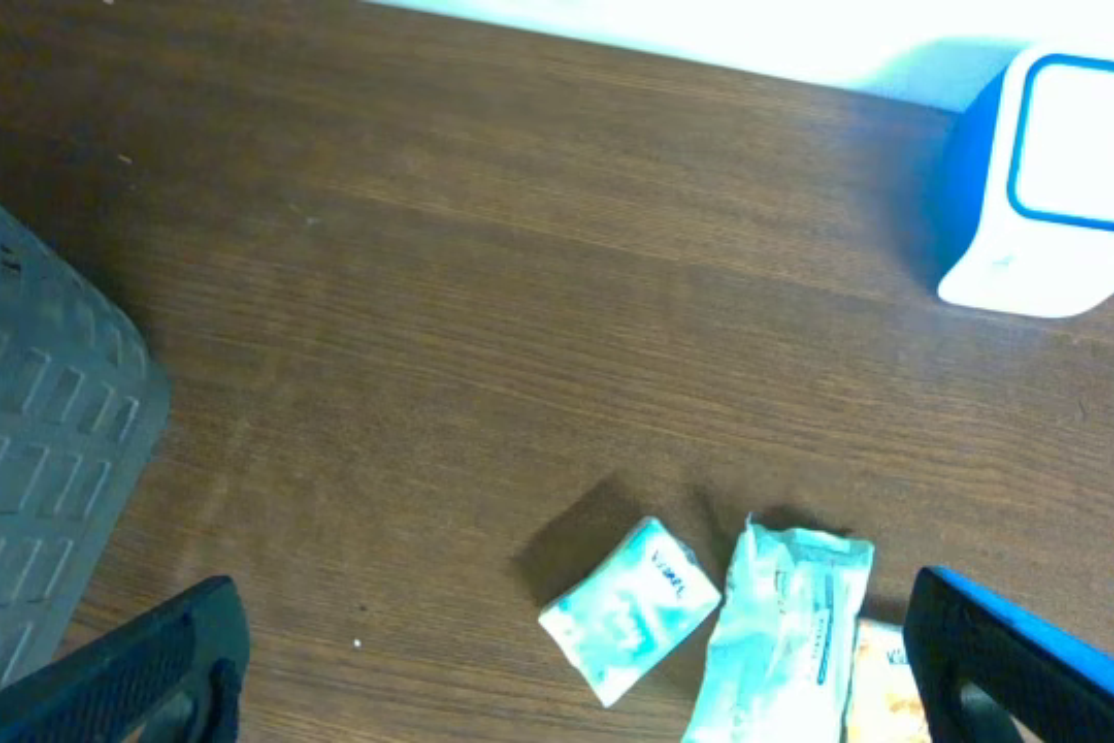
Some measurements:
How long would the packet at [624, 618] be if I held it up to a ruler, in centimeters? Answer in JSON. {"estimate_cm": 7.7}
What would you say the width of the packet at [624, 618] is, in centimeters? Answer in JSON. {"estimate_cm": 5.1}
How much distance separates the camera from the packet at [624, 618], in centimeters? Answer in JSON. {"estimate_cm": 31.6}
